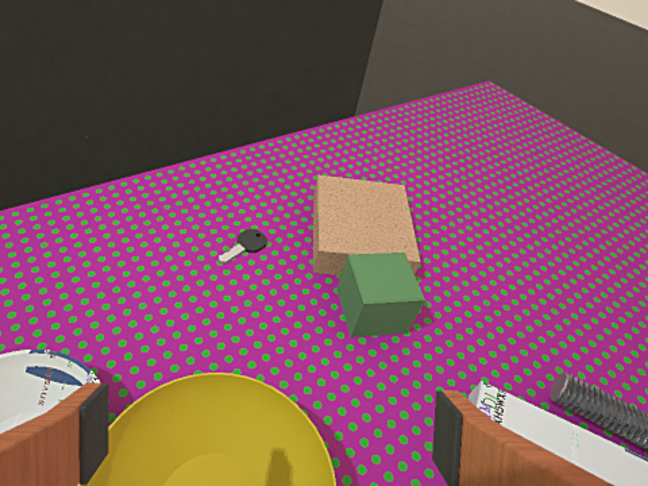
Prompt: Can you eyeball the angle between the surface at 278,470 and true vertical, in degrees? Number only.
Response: 50

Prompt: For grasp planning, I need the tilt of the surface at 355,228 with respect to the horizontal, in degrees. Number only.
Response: 0

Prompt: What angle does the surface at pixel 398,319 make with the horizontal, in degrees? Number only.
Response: 90

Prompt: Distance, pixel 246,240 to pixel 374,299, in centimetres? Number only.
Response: 11.8

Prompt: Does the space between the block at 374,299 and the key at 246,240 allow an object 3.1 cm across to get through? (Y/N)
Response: Y

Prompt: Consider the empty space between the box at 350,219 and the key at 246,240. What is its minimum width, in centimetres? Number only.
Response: 3.7

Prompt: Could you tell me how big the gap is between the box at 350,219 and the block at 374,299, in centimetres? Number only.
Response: 0.6

